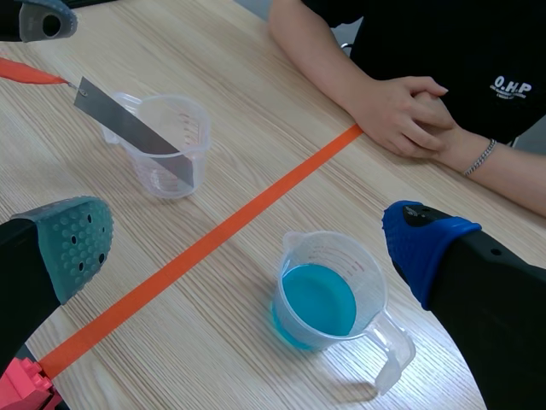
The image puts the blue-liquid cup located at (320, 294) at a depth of 33 cm.
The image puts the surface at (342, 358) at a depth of 32 cm.
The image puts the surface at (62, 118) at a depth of 43 cm.
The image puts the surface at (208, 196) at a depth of 40 cm.
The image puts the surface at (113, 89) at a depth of 48 cm.
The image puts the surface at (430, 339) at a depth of 35 cm.
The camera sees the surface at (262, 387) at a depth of 30 cm.
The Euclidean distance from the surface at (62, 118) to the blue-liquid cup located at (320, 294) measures 39 cm.
